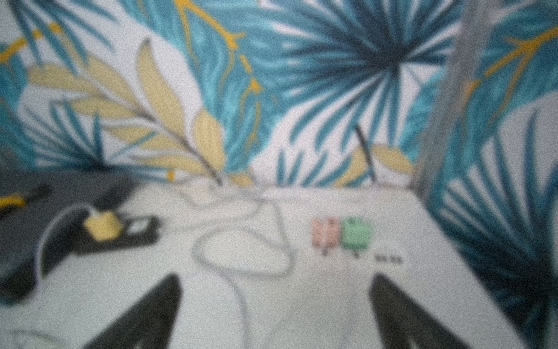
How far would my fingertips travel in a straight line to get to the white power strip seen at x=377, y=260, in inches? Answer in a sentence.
From the fingertips, the distance to the white power strip seen at x=377, y=260 comes to 11.1 inches.
